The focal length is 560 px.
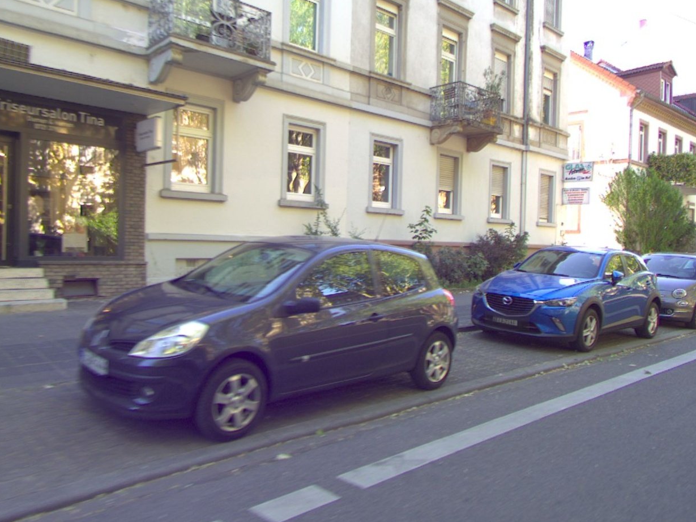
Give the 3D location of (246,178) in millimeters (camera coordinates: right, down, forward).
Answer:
(-2187, -1711, 11809)

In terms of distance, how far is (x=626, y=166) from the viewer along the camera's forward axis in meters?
27.1

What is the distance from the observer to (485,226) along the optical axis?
18598 mm

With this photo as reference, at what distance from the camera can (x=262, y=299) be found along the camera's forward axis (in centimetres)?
439

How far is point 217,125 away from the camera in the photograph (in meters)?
11.2

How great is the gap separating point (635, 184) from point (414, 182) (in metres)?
15.6

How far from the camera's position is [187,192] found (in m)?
10.7

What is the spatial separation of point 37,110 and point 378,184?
10.3 m

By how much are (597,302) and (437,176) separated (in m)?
8.37

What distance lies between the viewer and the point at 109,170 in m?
10.2

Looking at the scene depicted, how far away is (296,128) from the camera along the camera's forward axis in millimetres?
13034

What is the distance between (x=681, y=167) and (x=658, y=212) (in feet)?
11.9

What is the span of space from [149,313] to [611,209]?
89.6 feet

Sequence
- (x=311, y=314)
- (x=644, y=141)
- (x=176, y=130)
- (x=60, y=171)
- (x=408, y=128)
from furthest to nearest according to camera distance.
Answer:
(x=644, y=141) > (x=408, y=128) > (x=60, y=171) > (x=176, y=130) > (x=311, y=314)

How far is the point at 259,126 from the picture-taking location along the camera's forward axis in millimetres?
11980

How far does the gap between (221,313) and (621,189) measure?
26667 mm

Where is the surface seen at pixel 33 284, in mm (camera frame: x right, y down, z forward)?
(-4981, 365, 8449)

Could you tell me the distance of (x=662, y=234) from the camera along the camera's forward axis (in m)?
27.0

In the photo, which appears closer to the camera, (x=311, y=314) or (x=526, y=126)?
(x=311, y=314)

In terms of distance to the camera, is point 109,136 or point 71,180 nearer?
point 109,136

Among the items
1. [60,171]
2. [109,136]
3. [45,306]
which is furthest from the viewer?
[60,171]

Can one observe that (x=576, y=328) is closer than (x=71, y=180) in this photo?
Yes

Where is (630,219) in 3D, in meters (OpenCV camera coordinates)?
(12.58, -1.83, 26.75)
